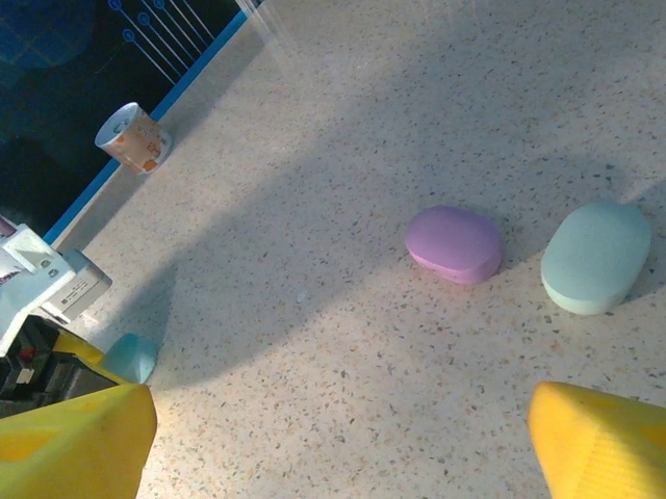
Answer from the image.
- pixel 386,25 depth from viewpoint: 45 centimetres
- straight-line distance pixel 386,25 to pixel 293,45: 14 centimetres
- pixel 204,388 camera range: 31 centimetres
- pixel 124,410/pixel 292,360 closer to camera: pixel 124,410
